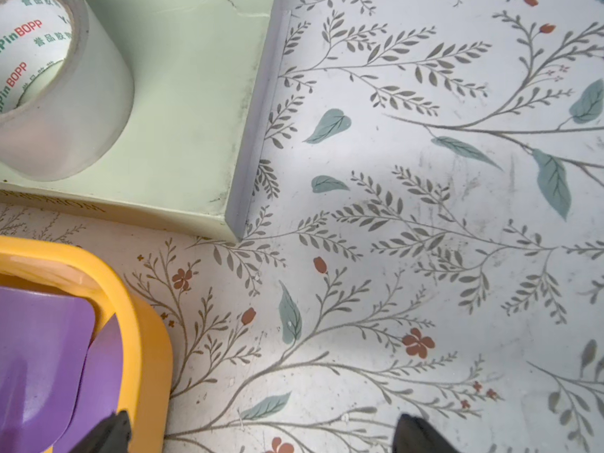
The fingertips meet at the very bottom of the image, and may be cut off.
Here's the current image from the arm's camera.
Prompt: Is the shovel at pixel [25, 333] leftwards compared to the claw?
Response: Yes

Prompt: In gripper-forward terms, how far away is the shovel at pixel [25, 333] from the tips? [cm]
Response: 9.6 cm

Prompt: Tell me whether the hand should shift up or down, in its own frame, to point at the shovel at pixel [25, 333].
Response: Down

